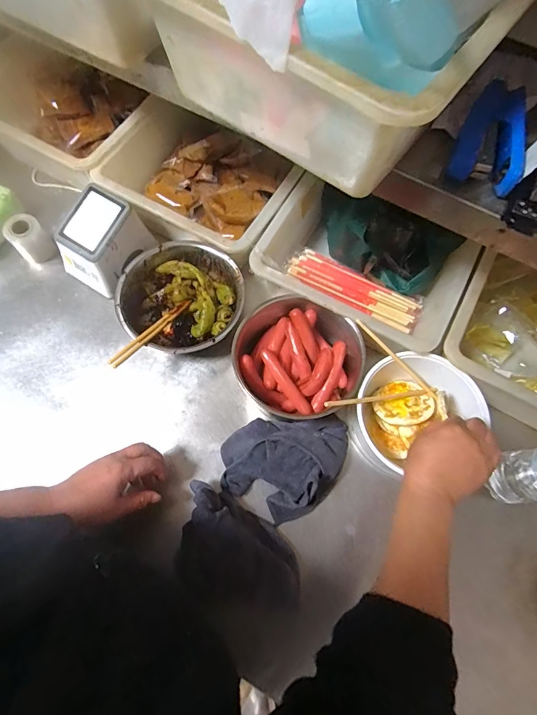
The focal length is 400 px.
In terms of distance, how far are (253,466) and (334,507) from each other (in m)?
0.125

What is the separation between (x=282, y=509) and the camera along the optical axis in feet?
1.744

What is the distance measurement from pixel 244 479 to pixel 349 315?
10.47 inches

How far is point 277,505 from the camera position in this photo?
1.739 ft

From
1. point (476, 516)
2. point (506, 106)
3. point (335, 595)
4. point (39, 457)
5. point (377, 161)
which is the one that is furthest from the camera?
point (476, 516)

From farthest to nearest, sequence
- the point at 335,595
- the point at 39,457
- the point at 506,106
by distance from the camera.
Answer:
the point at 39,457 → the point at 335,595 → the point at 506,106

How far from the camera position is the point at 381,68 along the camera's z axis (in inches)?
9.76

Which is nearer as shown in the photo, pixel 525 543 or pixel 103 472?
pixel 103 472

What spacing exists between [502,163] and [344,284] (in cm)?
28.5

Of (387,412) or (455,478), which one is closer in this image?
(455,478)

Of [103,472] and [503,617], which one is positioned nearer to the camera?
[103,472]

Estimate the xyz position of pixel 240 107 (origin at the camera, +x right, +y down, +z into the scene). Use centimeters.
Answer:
(-2.5, -22.6, 35.7)

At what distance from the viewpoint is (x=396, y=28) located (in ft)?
0.739

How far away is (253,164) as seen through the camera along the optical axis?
692 mm

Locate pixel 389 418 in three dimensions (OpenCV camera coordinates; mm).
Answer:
(162, 82, 530)

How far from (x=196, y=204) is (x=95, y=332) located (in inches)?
10.47

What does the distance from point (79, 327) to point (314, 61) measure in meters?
0.518

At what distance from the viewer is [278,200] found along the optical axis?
0.589 metres

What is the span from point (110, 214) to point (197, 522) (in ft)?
1.559

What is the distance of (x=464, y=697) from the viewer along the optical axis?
0.487 meters

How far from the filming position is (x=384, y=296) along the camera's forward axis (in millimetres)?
612

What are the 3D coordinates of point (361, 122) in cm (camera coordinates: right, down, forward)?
(6.8, -17.1, 28.7)

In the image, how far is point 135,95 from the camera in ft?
2.348
